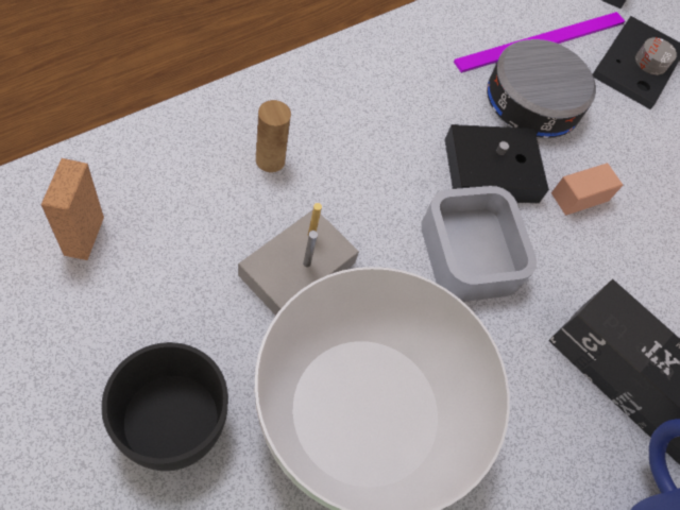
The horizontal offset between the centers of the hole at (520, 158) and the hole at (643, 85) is 17 centimetres.
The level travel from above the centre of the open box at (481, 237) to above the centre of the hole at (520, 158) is 9 centimetres.
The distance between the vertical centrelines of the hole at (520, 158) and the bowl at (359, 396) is 24 centimetres.
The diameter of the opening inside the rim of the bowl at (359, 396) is 14 centimetres.
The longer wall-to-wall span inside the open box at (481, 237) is 6 centimetres.
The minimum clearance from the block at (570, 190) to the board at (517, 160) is 1 centimetre.
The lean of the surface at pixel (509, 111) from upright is 0 deg.
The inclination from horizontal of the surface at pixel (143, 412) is 0 deg.
